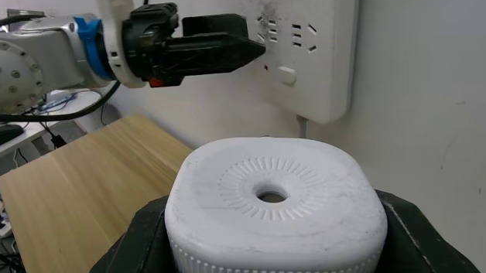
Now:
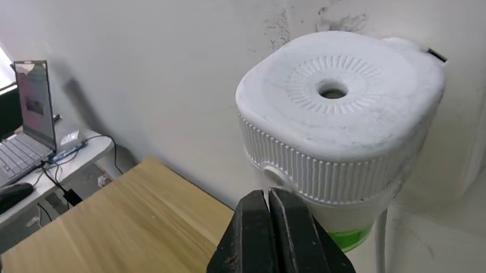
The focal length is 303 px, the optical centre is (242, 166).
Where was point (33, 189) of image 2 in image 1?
[23, 131]
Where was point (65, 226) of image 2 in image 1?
[56, 159]
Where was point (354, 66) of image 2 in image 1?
moved
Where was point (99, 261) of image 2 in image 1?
[86, 186]
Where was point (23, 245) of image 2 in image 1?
[17, 171]
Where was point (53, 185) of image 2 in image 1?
[42, 129]
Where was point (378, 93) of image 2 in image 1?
moved
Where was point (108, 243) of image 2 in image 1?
[94, 174]
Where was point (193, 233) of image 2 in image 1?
[167, 170]
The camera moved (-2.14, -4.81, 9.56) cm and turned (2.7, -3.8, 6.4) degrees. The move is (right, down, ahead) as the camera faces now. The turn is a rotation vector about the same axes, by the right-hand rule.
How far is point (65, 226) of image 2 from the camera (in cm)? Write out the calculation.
Same point in image 1: (56, 159)
Lens distortion: small
Corrected for the turn = (56, 159) rotated by (-2.7, 3.8, -6.4) degrees = (83, 192)
Shift in y = 192 - 226 = -34 px
Pixels from centre = 192 - 166 = 26 px
Depth = (focal length × move down - pixels from centre × move ahead) / shift = (303 × (-4.81) - 26 × 9.56) / (-34) = (-1457.43 - 248.56) / (-34) = -1705.99 / (-34) = 50.2 cm
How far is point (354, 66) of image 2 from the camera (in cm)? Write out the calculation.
Same point in image 1: it moved, so can't triangulate
Depth ≈ 9.2 cm
